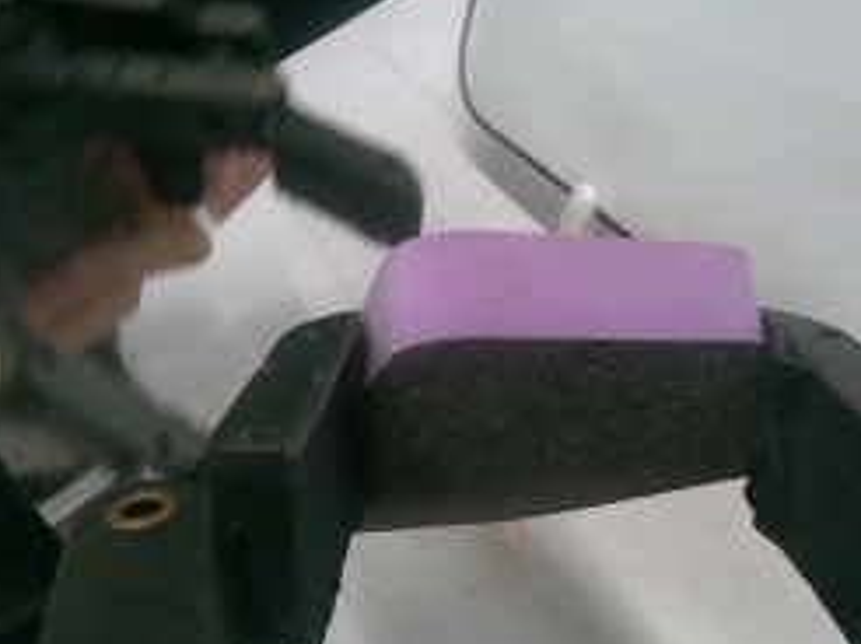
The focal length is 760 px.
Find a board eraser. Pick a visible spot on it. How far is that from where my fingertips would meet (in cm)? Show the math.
Where the fingertips would meet: at (548, 369), depth ≈ 11.2 cm
Board eraser: at (565, 348), depth ≈ 8.5 cm
Forward = object depth − fingertip depth = 8.5 − 11.2 = -2.7 cm
Right of the fingertips ≈ 0.0 cm
Down from the fingertips ≈ -0.4 cm
Straight-line distance = √(forward² + right² + down²) = √((-2.7)² + 0.0² + (-0.4)²) = 2.7 cm
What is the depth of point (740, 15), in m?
0.204
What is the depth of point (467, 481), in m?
0.092
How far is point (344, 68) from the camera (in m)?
0.470
